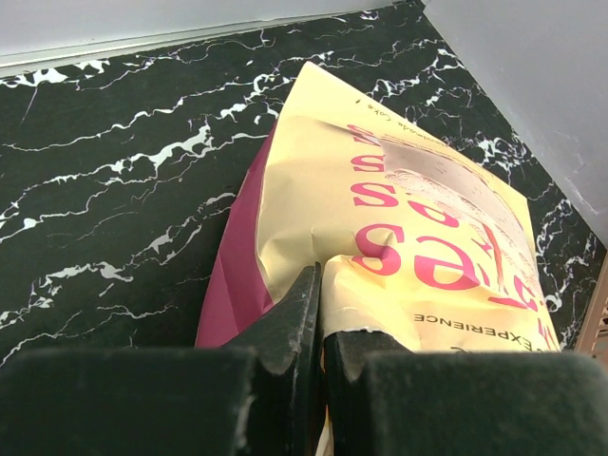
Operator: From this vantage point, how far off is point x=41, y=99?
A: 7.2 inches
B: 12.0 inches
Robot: B
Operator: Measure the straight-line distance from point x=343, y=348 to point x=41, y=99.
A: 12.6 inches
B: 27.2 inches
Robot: A
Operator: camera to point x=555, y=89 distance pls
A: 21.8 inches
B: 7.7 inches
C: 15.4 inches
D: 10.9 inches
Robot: A
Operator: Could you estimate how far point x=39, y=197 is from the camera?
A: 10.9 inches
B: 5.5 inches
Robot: A
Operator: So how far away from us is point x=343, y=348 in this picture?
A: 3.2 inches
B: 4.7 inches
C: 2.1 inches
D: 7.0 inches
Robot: A
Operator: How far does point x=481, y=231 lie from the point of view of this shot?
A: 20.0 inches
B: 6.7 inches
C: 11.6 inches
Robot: B
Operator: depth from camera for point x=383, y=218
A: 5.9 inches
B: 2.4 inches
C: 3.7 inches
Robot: A
